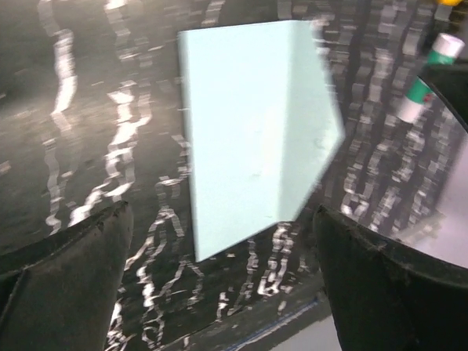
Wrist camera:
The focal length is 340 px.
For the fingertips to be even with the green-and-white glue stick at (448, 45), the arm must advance 18 cm.
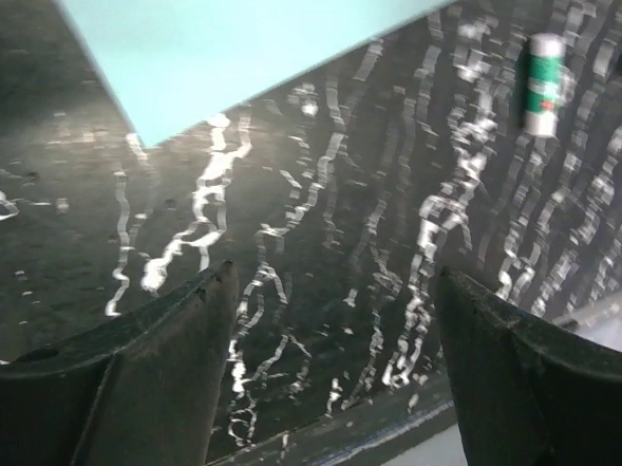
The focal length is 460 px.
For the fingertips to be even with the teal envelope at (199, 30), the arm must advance 13 cm.
